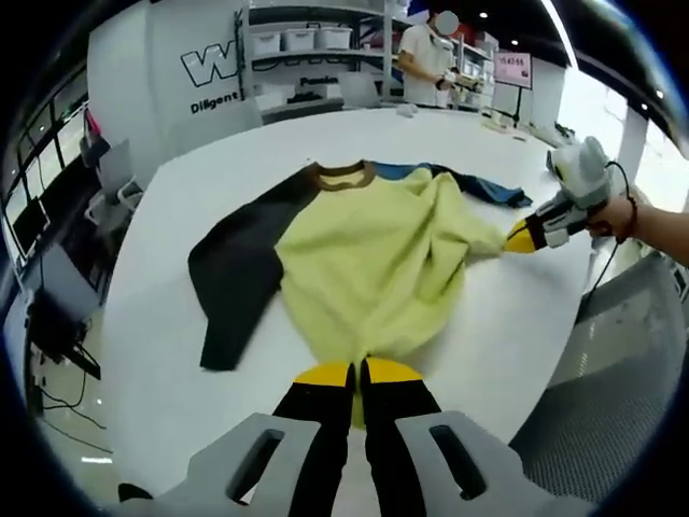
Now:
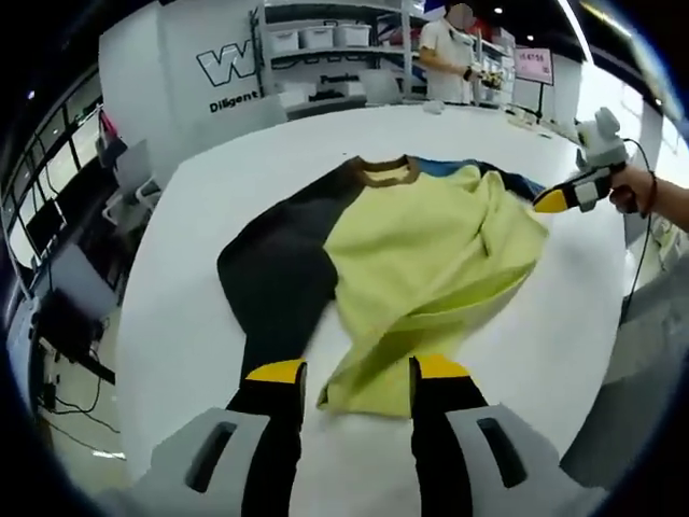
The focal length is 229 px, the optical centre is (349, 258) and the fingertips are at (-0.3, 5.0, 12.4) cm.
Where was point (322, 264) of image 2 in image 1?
[272, 262]
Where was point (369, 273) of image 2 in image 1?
[313, 269]
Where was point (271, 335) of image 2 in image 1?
[228, 325]
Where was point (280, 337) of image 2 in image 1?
[235, 327]
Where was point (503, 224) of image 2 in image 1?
[449, 224]
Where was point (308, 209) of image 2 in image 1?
[266, 212]
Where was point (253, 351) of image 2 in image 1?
[213, 344]
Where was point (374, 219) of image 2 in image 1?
[325, 221]
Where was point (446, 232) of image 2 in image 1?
[388, 231]
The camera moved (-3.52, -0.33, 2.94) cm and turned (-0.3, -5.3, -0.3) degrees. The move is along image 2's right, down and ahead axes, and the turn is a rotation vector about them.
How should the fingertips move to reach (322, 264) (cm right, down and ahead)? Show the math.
In image 1: (272, 262)
Lens distortion: too large to triangulate
Estimated depth ≈ 22.2 cm
Right of the camera = (x − centre x) × depth / focal length = (322 − 349) × 22.2 / 229 = -2.6 cm
Down from the camera = (y − centre y) × depth / focal length = (264 − 258) × 22.2 / 229 = 0.6 cm
From the fingertips = (right, down, depth) − fingertips = (-2.6, 0.6, 22.2) − (-0.3, 5.0, 12.4) = (-2.3, -4.4, 9.8) cm
Between the fingers? no
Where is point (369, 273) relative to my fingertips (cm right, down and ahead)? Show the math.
In image 1: (313, 269)
Lens distortion: small
With the camera's turn undone = (313, 269) rotated by (0.3, 5.3, 0.3) degrees = (334, 268)
Parallax in x = 334 − 369 = -35 px
Pixels from centre = 334 − 349 = -15 px
Depth = (focal length × move right − pixels from centre × move ahead) / parallax = (229 × (-3.52) − (-15) × 2.94) / (-35) = (-806.08 − (-44.1)) / (-35) = -761.98 / (-35) = 21.8 cm
Right of the camera = (x − centre x) × depth / focal length = (369 − 349) × 21.8 / 229 = 1.9 cm
Down from the camera = (y − centre y) × depth / focal length = (273 − 258) × 21.8 / 229 = 1.4 cm
From the fingertips = (right, down, depth) − fingertips = (1.9, 1.4, 21.8) − (-0.3, 5.0, 12.4) = (2.2, -3.6, 9.4) cm
Between the fingers? no
